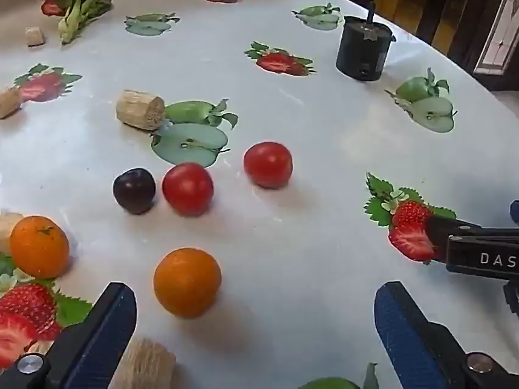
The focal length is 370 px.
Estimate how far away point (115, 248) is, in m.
0.211
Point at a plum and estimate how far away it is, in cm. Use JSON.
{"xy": [133, 190], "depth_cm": 22.1}
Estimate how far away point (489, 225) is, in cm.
23.7
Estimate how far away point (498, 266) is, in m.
0.155
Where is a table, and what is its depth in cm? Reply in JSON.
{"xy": [303, 166], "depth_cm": 26.7}
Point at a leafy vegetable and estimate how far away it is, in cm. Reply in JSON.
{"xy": [78, 3], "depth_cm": 41.8}
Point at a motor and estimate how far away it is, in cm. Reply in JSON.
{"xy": [363, 49], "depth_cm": 34.4}
